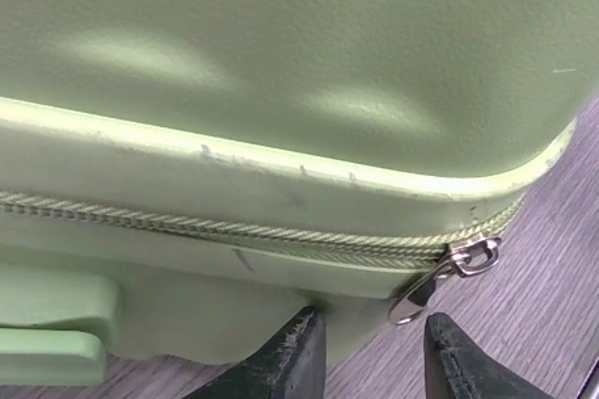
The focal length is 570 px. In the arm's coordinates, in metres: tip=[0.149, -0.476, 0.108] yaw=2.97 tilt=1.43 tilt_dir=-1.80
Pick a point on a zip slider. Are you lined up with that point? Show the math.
Zip slider: pixel (471, 257)
Where the gripper would land if it went straight down: (374, 326)
Error right in the picture ~ 0.004 m
Error up in the picture ~ -0.003 m
Picture right, in the arm's axes = (cos(yaw), sin(yaw)) = (cos(2.97), sin(2.97)) = (-0.985, 0.171)
Picture up, in the arm's axes = (-sin(yaw), cos(yaw)) = (-0.171, -0.985)
Move = error right * picture right + error up * picture up = 0.004 * (-0.985, 0.171) + (-0.003) * (-0.171, -0.985) = (-0.003, 0.004) m
Goal = tip + move = (0.149, -0.476) + (-0.003, 0.004) = (0.146, -0.472) m
Length of the move = sqrt((-0.003)**2 + 0.004**2) = 0.005 m
Lined up (within 0.02 m)? 0.005 < 0.02, so yes
